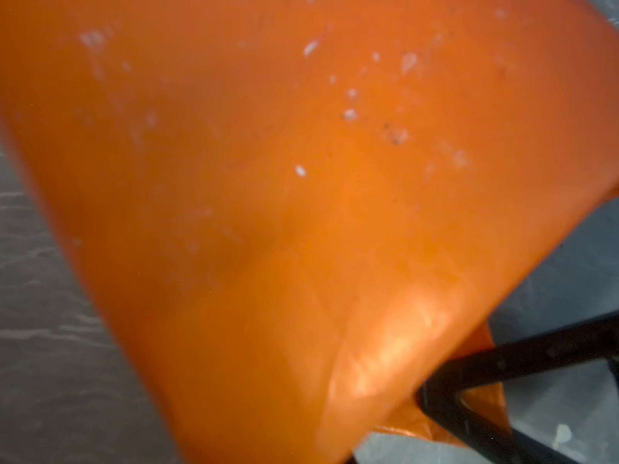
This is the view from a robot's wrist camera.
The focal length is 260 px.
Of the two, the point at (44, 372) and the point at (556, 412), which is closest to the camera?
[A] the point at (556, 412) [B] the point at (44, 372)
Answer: [B] the point at (44, 372)
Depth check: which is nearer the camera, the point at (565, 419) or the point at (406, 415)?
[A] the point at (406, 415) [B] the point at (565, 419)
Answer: [A] the point at (406, 415)
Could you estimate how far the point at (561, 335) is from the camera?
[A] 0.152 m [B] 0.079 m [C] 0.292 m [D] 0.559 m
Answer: [B] 0.079 m
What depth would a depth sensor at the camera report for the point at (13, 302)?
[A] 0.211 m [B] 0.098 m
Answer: [B] 0.098 m
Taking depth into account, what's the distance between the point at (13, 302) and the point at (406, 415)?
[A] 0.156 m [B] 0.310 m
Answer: [A] 0.156 m
